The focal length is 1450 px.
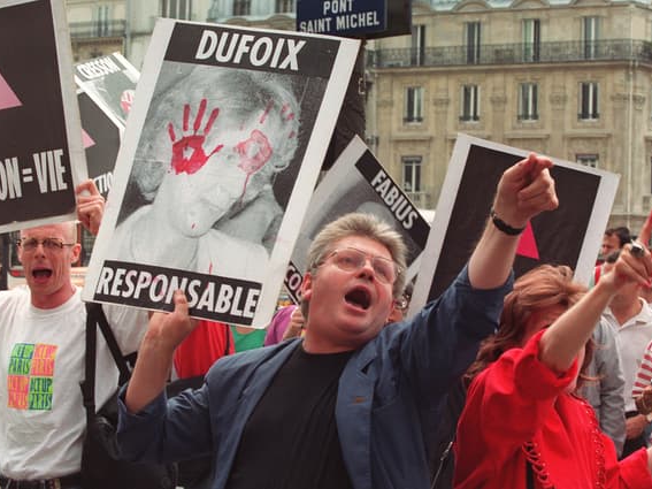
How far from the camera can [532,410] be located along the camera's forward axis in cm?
361

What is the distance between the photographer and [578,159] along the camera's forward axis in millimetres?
54983

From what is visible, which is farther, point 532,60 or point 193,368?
point 532,60

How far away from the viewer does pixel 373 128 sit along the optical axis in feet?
186

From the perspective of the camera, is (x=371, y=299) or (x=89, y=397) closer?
(x=371, y=299)

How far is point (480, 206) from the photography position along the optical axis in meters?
4.63

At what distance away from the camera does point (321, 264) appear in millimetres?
3832

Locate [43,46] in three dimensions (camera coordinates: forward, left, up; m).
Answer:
(4.93, 0.96, 0.67)

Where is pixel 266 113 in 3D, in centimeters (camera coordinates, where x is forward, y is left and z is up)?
(422, 17, 38)

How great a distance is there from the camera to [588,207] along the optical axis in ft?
16.6

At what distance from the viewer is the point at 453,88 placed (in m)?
56.2

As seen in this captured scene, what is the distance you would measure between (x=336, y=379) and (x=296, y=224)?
0.54 m

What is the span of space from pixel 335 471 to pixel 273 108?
117 centimetres

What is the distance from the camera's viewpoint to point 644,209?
2137 inches

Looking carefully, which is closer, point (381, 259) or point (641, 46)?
point (381, 259)

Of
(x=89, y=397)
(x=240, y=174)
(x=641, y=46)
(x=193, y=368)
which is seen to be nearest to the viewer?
(x=240, y=174)

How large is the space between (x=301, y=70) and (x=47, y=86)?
1100 millimetres

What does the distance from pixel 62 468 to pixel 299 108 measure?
1.84 m

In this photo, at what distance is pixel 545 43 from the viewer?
56.0m

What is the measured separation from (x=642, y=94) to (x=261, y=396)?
53.1 m

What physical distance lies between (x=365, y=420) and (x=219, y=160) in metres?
1.03

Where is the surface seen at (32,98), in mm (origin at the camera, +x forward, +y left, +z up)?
(4919, 991, 494)

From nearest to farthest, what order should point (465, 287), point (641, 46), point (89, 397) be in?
point (465, 287)
point (89, 397)
point (641, 46)
